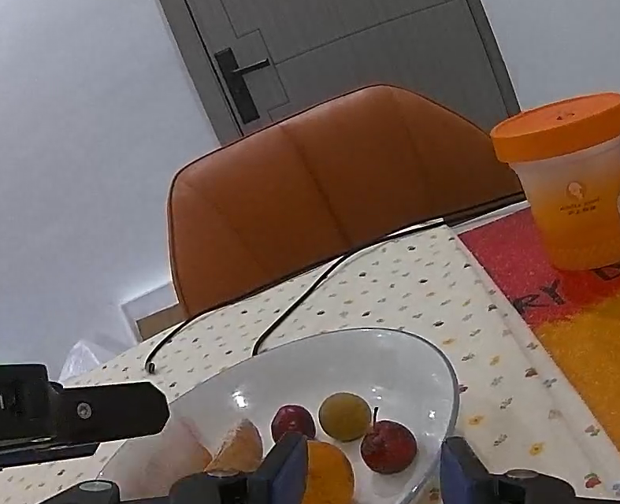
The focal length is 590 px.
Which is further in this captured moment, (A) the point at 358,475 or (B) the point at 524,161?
(B) the point at 524,161

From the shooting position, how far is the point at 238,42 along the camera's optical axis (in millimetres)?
1660

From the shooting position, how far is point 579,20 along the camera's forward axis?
3.566 feet

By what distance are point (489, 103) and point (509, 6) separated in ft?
1.14

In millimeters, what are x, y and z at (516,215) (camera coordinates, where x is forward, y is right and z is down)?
(532, 193, -37)

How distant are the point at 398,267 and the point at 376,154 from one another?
0.30 metres

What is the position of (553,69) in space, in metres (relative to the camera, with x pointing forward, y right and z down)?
(1.337, 0.591, -0.467)

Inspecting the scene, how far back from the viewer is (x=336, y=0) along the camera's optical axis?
5.336 feet

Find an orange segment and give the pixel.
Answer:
(237,445)

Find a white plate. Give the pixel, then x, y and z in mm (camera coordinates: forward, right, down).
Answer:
(418, 374), at (283, 53, 60)

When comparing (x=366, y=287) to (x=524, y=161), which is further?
(x=366, y=287)

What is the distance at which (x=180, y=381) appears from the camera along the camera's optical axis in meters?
0.49

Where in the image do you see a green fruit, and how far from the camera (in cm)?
(345, 415), 29.0 cm

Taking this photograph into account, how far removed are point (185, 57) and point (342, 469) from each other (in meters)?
1.63

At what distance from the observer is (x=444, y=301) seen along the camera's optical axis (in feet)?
1.37

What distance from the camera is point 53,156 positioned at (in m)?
1.75

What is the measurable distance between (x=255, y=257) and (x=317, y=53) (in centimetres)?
111.6

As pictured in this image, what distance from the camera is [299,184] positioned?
787 millimetres

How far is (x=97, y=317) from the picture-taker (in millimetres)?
1879

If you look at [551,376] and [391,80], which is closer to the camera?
[551,376]

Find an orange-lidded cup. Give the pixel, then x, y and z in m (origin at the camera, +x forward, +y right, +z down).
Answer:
(572,181), at (0.353, 0.167, -0.048)
